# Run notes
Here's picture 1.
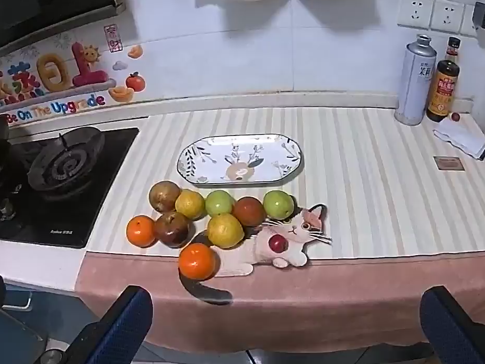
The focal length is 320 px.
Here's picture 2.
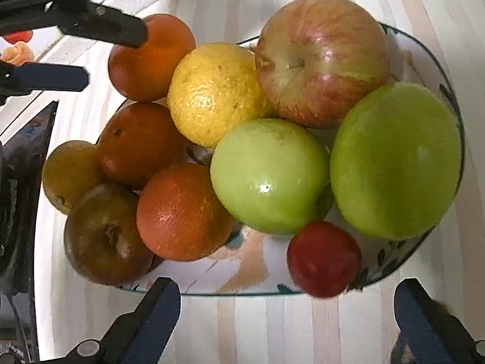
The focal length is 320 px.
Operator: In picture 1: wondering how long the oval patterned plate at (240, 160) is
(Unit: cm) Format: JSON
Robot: {"estimate_cm": 28.5}
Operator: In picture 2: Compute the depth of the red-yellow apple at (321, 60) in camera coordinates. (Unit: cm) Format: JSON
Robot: {"estimate_cm": 12.2}
